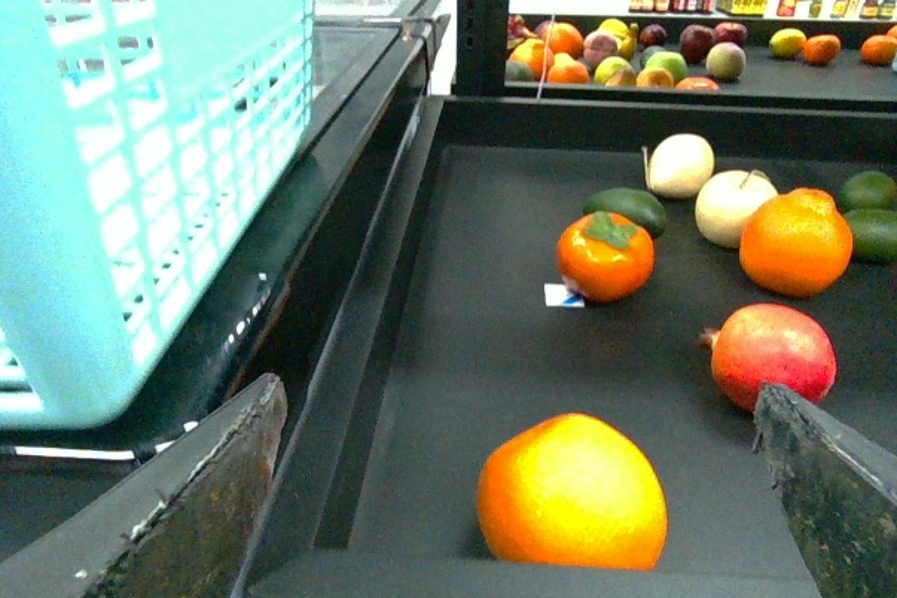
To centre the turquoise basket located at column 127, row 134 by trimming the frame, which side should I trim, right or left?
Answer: right
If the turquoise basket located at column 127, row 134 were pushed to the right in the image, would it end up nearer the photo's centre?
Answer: yes
